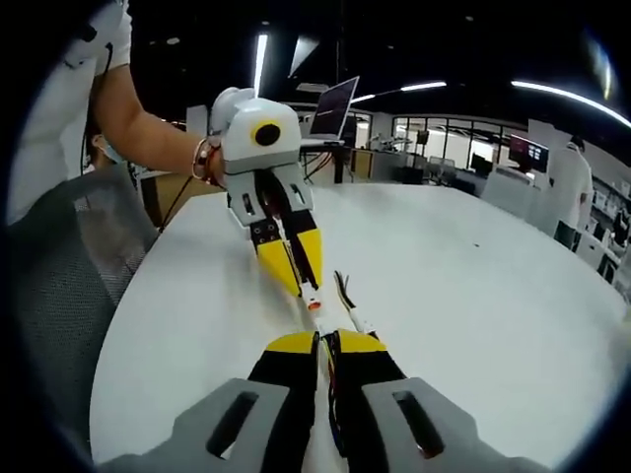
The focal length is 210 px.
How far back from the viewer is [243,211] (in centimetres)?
17.3

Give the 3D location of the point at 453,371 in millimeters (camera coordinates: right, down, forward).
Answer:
(111, 112, 124)

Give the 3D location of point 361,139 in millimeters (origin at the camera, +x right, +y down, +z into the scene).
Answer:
(1209, -3110, 5842)

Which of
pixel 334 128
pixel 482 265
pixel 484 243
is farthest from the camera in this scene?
pixel 334 128

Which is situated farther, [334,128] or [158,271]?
[334,128]

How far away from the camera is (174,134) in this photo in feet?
0.714

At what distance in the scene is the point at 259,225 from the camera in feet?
0.556

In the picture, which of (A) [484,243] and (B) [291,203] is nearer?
(B) [291,203]

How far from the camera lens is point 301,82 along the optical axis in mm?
4330

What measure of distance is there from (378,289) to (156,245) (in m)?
0.364

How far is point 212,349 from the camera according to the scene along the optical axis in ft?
0.463

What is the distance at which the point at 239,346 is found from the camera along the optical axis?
0.489ft

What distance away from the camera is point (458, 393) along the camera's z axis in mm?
103

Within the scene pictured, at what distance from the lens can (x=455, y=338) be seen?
0.512ft

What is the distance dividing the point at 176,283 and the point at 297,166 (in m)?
0.203

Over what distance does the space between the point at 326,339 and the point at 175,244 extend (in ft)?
1.012

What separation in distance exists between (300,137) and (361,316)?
0.179 meters
